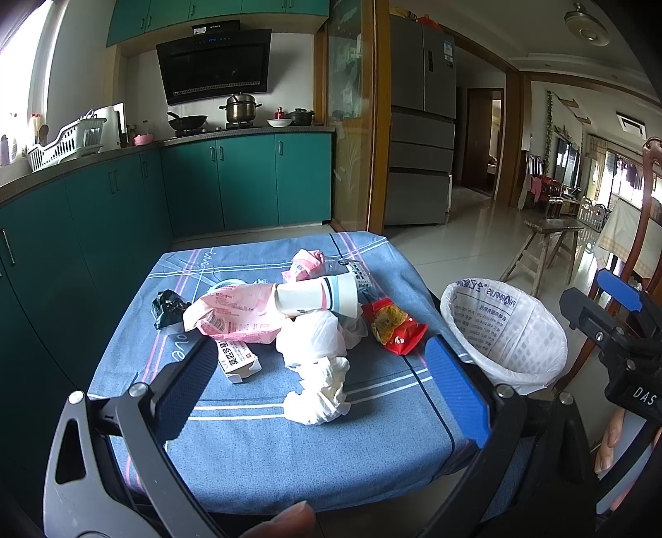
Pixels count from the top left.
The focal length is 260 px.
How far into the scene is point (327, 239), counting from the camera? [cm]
61.5 cm.
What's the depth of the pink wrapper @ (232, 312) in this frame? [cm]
30.7 cm.
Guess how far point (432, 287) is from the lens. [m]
1.344 m.
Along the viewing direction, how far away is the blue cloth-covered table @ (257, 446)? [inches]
7.8 in.
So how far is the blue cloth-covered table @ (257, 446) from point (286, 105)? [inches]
95.6 in.
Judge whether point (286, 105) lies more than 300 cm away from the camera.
Nope.
